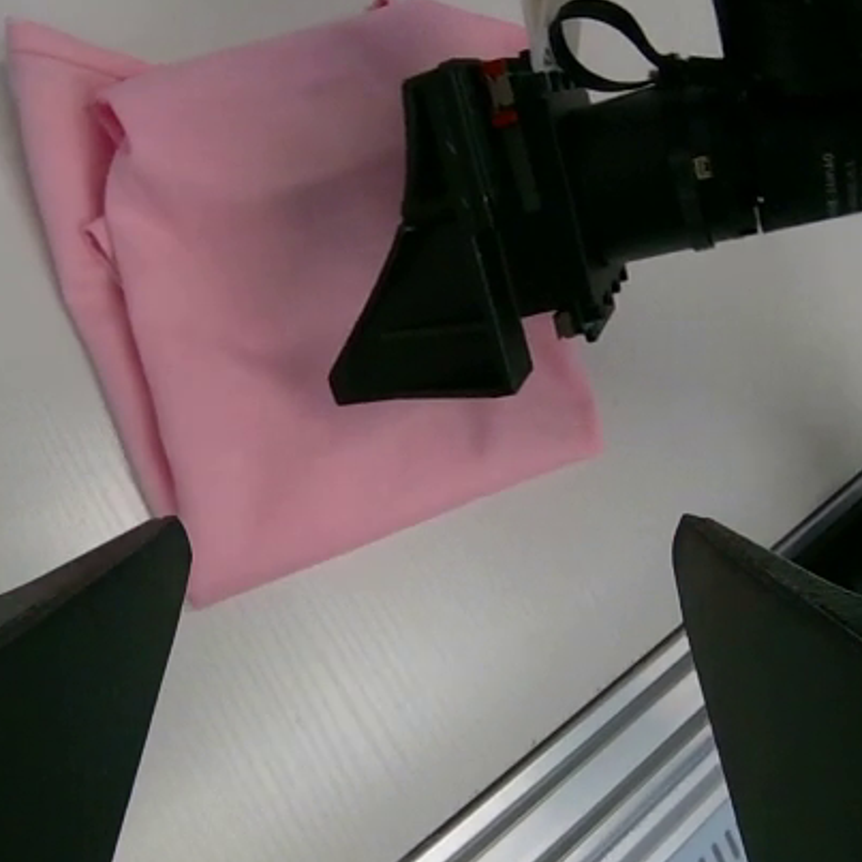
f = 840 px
the pink cloth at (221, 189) sideways distance from gripper	Left: 3.6 in.
the pink cloth ahead of fingertips along the approach axis	8.9 in.
